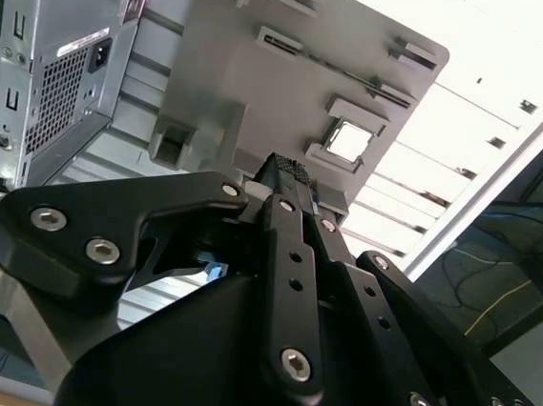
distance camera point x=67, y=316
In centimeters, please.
Around 7.0 centimeters.
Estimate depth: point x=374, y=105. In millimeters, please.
Around 347 millimeters.
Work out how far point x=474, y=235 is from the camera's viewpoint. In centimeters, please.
Around 142.5 centimeters.
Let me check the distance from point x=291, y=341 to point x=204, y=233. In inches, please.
Around 2.0 inches.
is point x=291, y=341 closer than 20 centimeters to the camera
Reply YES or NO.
YES.
